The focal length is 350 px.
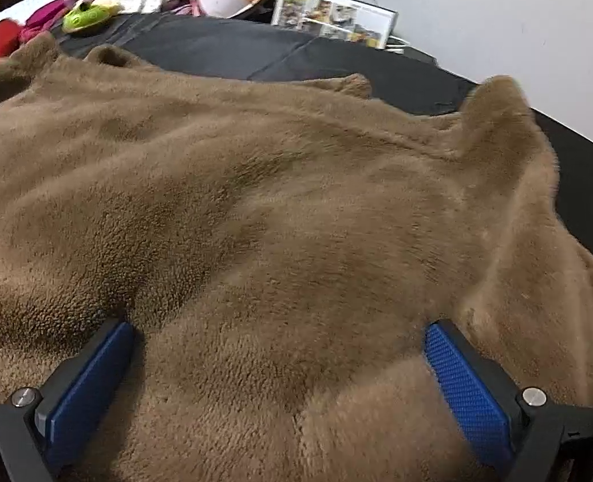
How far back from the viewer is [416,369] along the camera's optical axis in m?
0.10

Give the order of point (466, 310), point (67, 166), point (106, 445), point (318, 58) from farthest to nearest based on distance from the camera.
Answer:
point (318, 58) > point (67, 166) > point (466, 310) > point (106, 445)

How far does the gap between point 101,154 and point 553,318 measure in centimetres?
18.8

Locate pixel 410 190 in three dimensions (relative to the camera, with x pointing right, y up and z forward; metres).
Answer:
(0.047, 0.021, 0.141)

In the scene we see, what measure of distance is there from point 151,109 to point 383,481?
186 mm

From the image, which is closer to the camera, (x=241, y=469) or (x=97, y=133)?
(x=241, y=469)

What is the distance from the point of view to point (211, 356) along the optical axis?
0.10 meters

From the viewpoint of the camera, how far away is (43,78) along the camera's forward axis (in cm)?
21.1

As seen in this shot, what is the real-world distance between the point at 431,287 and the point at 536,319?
0.131 ft

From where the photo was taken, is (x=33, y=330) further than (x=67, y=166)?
No

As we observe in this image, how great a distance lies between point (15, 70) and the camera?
200 mm

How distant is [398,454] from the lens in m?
0.08

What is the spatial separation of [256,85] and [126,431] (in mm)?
170

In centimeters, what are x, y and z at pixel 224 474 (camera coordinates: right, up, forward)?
(-1.8, -6.0, 7.6)

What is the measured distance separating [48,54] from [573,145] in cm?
48.1

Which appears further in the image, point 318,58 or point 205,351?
point 318,58

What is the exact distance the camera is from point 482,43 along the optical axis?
2.173ft

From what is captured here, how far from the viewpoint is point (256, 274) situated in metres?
0.11

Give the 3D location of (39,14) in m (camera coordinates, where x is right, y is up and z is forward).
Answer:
(-0.750, 0.659, 0.670)

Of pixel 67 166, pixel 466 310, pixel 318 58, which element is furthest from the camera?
pixel 318 58

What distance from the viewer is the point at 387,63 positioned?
298 millimetres

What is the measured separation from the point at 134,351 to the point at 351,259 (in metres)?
0.07

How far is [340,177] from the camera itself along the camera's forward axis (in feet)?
0.47
